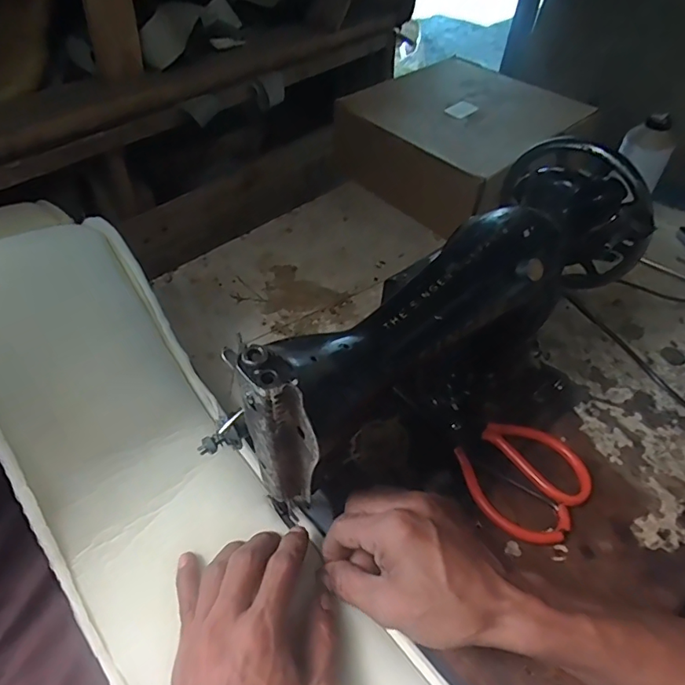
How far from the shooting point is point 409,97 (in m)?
0.689

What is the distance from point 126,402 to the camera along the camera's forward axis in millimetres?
399

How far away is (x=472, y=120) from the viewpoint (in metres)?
0.651

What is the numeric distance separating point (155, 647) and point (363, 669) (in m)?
0.137

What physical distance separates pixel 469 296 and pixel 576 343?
257 mm

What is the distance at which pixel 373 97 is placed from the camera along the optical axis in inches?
26.49

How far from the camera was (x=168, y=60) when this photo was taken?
0.597 m

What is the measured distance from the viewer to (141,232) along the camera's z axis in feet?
2.181

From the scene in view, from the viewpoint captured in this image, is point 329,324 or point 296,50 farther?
point 296,50

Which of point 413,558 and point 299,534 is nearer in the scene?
point 413,558

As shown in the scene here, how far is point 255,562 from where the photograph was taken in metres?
0.325

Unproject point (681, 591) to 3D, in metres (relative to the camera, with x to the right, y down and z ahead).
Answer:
(0.254, 0.187, 0.372)

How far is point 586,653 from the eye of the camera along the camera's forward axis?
0.280 m

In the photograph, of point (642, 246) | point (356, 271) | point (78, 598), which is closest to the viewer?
point (78, 598)

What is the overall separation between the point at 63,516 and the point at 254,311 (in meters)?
0.275

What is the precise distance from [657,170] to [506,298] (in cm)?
40.7

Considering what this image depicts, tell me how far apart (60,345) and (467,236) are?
318 millimetres

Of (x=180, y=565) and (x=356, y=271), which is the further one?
(x=356, y=271)

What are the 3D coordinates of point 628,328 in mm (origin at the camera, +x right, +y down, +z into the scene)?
(315, -15, 546)

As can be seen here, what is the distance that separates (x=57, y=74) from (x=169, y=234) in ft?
0.753

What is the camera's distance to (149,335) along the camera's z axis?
43.4 cm

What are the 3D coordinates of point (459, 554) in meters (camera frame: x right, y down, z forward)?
(0.071, 0.129, 0.302)

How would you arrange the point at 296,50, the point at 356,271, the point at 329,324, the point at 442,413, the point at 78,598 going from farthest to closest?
the point at 296,50 > the point at 356,271 > the point at 329,324 > the point at 442,413 > the point at 78,598
